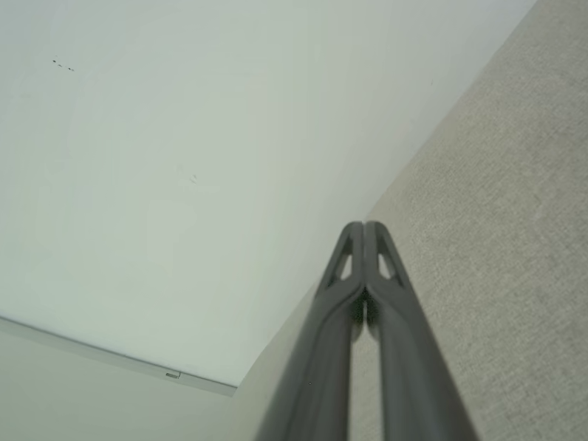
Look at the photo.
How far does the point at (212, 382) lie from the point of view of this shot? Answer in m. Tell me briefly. Approximately 1.145m.
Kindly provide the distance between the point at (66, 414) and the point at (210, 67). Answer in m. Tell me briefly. 0.911m or so.
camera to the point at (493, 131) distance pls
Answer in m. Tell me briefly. Maybe 0.272m.
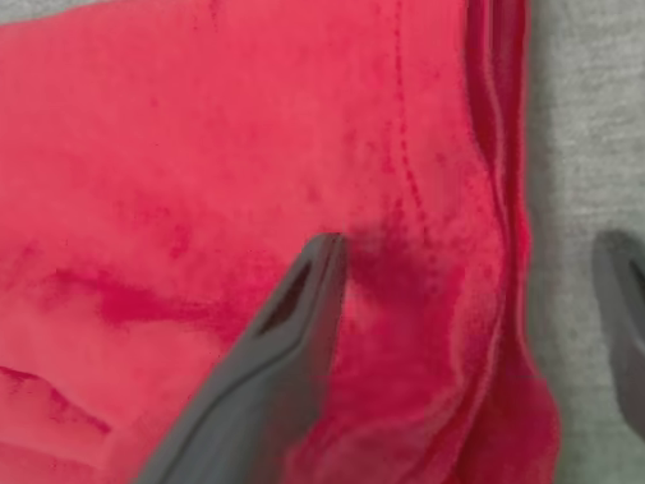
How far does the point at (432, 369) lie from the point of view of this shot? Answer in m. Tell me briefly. Approximately 0.108m.
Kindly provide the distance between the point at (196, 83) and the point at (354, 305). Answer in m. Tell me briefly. 0.058m or so.
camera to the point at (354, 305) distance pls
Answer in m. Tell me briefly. Maybe 0.117m.
